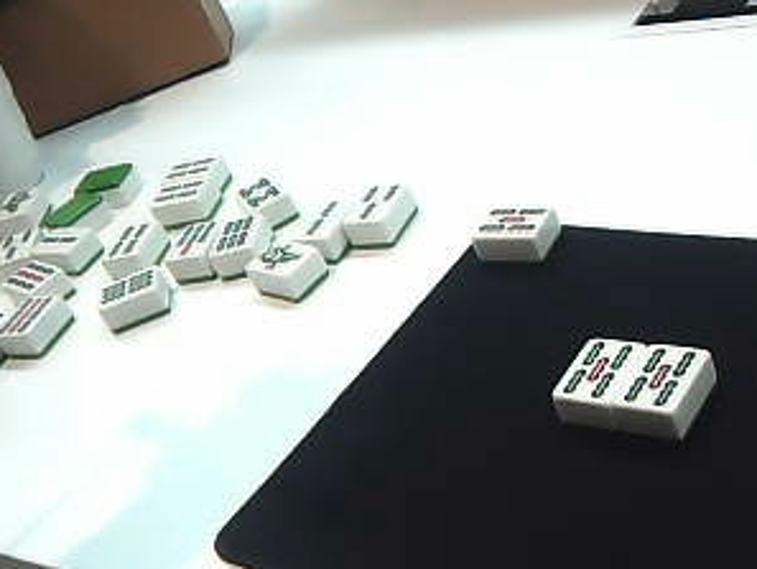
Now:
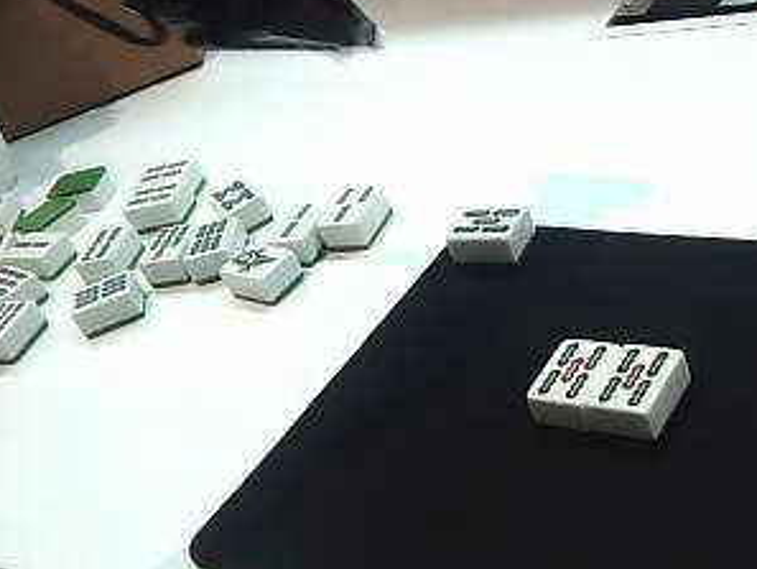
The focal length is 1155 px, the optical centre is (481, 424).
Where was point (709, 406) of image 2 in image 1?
[736, 408]
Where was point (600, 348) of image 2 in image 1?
[625, 347]
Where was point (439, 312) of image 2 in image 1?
[464, 310]
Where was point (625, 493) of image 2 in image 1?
[650, 493]
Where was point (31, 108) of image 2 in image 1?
[59, 105]
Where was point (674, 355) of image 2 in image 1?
[701, 356]
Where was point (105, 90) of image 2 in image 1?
[132, 87]
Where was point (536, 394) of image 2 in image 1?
[561, 393]
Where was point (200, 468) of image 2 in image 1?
[224, 463]
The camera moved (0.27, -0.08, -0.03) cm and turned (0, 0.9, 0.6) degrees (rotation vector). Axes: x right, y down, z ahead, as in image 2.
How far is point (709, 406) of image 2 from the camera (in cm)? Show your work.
Match in image 1: (736, 408)
Lens distortion: small
With the camera's turn undone = (736, 408) rotated by (0, -0.9, -0.6) degrees = (717, 405)
Shift in x = 717 - 709 = 8 px, too small to triangulate
Estimated depth ≈ 54.3 cm
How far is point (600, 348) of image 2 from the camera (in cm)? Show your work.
Match in image 1: (625, 347)
Lens distortion: small
With the camera's turn undone = (625, 347) rotated by (0, -0.9, -0.6) degrees = (606, 346)
Shift in x = 606 - 600 = 6 px, too small to triangulate
Estimated depth ≈ 56.5 cm
